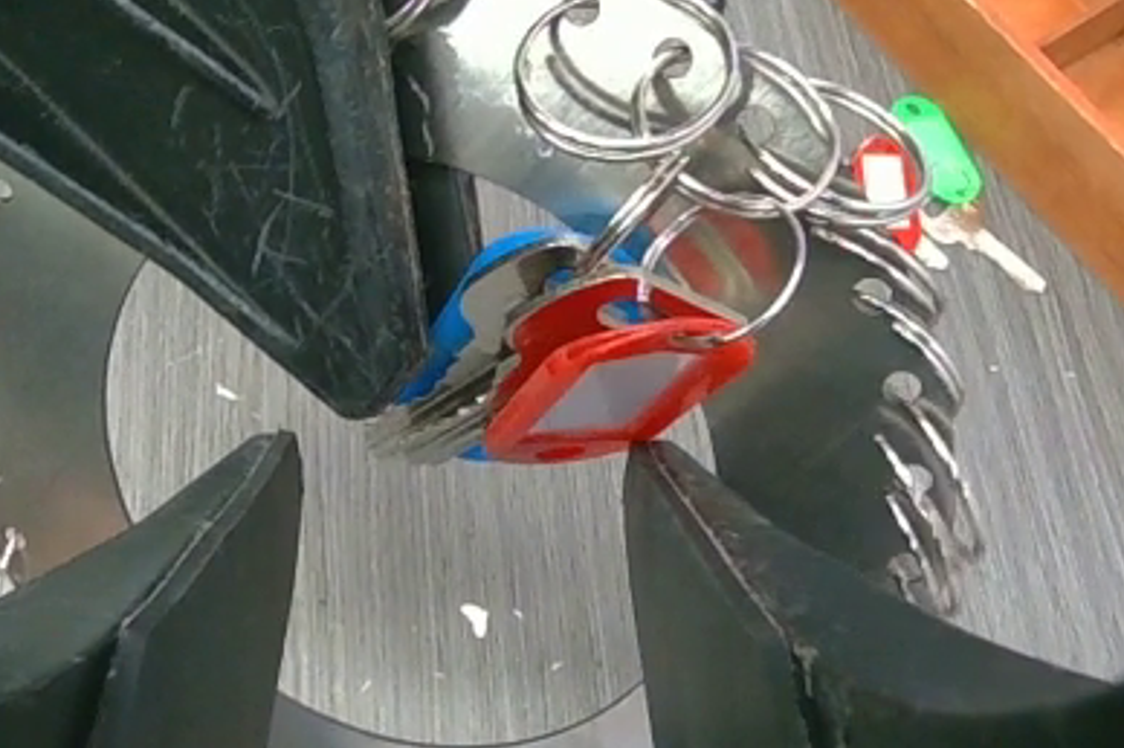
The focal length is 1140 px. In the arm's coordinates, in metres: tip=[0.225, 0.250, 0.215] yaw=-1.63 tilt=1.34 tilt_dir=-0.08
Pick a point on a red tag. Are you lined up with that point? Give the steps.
Red tag: pixel (598, 387)
Where the gripper would land, going straight down: (460, 462)
Gap right in the image ≈ 0.013 m
Gap up in the image ≈ 0.000 m
Image right, in the arm's axes = (cos(yaw), sin(yaw)) = (cos(-1.63), sin(-1.63)) = (-0.059, -0.998)
Image up, in the arm's axes = (-sin(yaw), cos(yaw)) = (0.998, -0.059)
Move = gap right × image right + gap up × image up = 0.013 × (-0.059, -0.998) + 0.000 × (0.998, -0.059) = (-0.001, -0.013) m
Goal = tip + move = (0.225, 0.250) + (-0.001, -0.013) = (0.224, 0.237) m
Distance to move = √((-0.001)² + (-0.013)²) = 0.013 m
Lined up (within 0.02 m)? 0.013 < 0.02, so yes
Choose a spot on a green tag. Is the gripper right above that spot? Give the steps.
Green tag: pixel (951, 169)
Where the gripper would land, going straight down: (460, 462)
Gap right in the image ≈ 0.198 m
Gap up in the image ≈ 0.189 m
Image right, in the arm's axes = (cos(yaw), sin(yaw)) = (cos(-1.63), sin(-1.63)) = (-0.059, -0.998)
Image up, in the arm's axes = (-sin(yaw), cos(yaw)) = (0.998, -0.059)
Move = gap right × image right + gap up × image up = 0.198 × (-0.059, -0.998) + 0.189 × (0.998, -0.059) = (0.177, -0.209) m
Goal = tip + move = (0.225, 0.250) + (0.177, -0.209) = (0.402, 0.041) m
Distance to move = √(0.177² + (-0.209)²) = 0.274 m
Lined up (within 0.02 m)? 0.274 ≥ 0.02, so no
